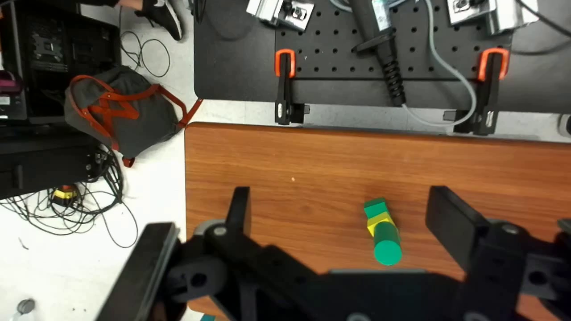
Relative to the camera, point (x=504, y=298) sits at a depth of 7.7 cm.
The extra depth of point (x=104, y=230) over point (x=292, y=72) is 109.3 cm.
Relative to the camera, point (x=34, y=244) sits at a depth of 172.7 cm.
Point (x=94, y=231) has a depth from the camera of 160.0 cm.
